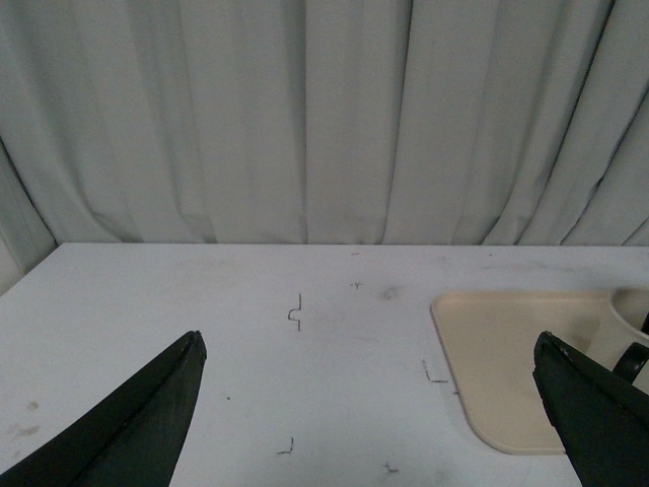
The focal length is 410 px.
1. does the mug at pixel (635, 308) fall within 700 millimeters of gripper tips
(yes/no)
Yes.
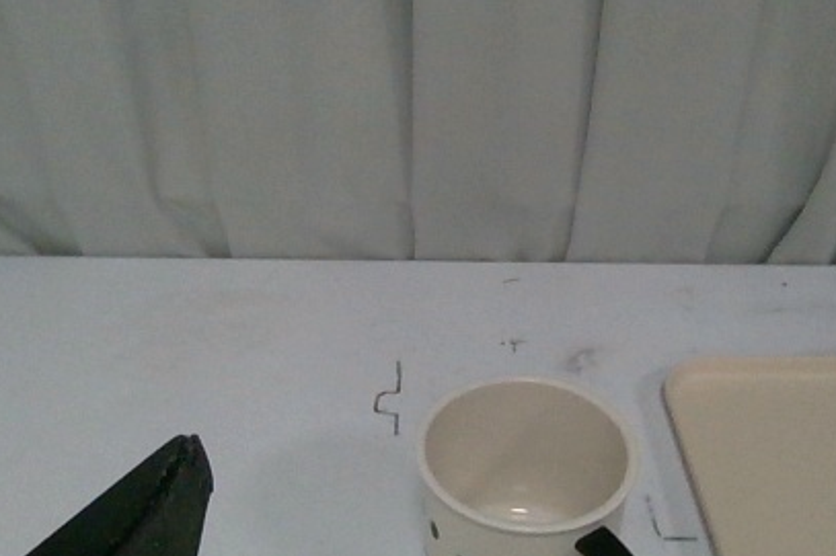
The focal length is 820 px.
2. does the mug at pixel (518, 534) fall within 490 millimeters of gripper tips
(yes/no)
Yes.
